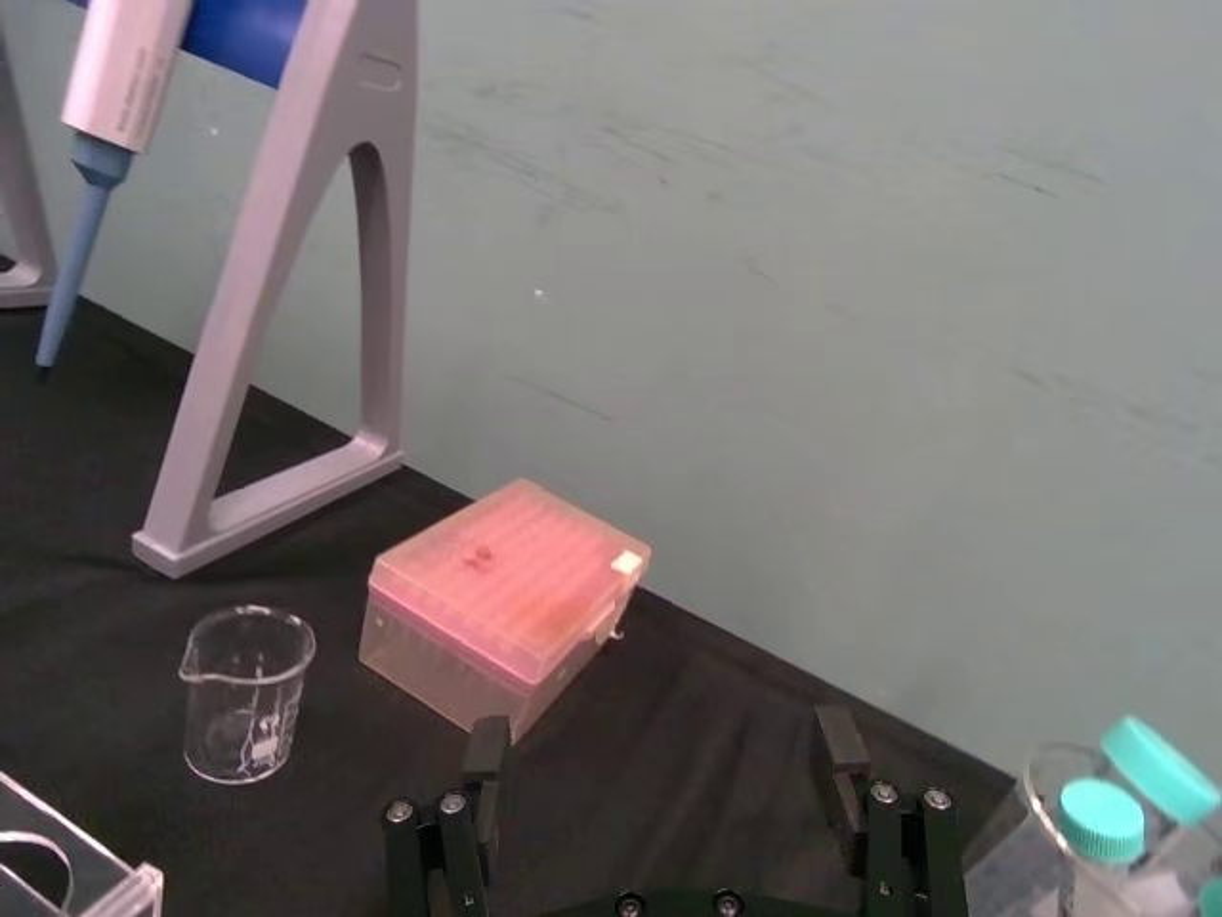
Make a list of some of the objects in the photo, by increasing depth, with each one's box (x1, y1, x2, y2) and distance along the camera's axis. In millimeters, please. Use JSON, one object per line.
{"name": "tube with teal cap", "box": [1058, 778, 1146, 917], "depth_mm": 215}
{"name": "clear plastic container", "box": [964, 743, 1140, 917], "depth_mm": 244}
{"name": "glass beaker", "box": [179, 606, 317, 783], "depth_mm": 265}
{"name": "tube with teal cap", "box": [36, 0, 193, 378], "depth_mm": 287}
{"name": "gray pipette stand", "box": [134, 0, 416, 577], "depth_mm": 295}
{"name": "clear plastic container", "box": [359, 481, 649, 739], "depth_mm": 301}
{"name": "gray pipette stand", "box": [0, 23, 55, 309], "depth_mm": 493}

